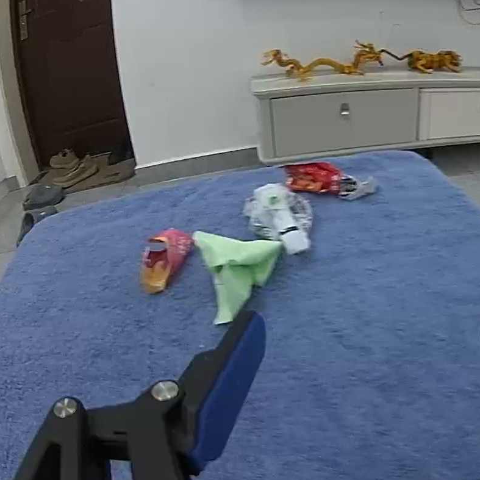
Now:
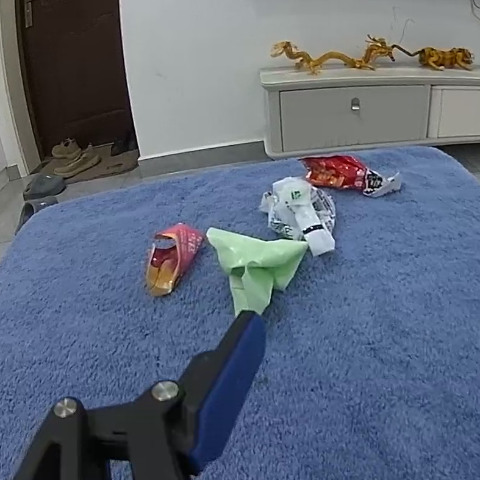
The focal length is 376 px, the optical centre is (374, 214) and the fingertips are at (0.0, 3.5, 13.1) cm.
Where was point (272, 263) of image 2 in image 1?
[251, 261]
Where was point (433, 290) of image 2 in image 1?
[396, 284]
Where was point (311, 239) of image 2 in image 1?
[287, 239]
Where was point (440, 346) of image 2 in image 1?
[399, 333]
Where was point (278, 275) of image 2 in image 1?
[256, 272]
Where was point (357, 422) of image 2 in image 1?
[320, 399]
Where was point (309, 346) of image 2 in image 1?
[282, 334]
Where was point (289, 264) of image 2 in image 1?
[265, 262]
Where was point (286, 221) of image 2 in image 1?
[266, 223]
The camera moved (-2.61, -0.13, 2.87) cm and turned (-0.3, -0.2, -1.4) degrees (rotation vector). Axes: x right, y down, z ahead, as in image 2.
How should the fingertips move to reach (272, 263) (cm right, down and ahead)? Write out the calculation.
In image 1: (251, 261)
Lens distortion: too large to triangulate
Estimated depth ~ 24.9 cm
Right of the camera ~ -6.9 cm
Down from the camera ~ 3.3 cm
From the fingertips = (right, down, depth) - fingertips = (-6.9, 3.3, 24.9) - (0.0, 3.5, 13.1) = (-6.9, -0.2, 11.8) cm
Between the fingers? no
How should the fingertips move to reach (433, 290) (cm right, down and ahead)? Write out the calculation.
In image 1: (396, 284)
Lens distortion: small
With the camera's turn undone = (396, 284) rotated by (0.3, 0.2, 1.4) degrees = (396, 283)
Shift in x = 396 - 433 = -37 px
Pixels from centre = 396 - 374 = 22 px
Depth = (focal length * move right - pixels from centre * move ahead) / shift = (376 * (-2.61) - 22 * 2.87) / (-37) = (-981.36 - 63.14) / (-37) = -1044.5 / (-37) = 28.2 cm
Right of the camera ~ 4.5 cm
Down from the camera ~ 5.8 cm
From the fingertips = (right, down, depth) - fingertips = (4.5, 5.8, 28.2) - (0.0, 3.5, 13.1) = (4.5, 2.3, 15.1) cm
Between the fingers? no
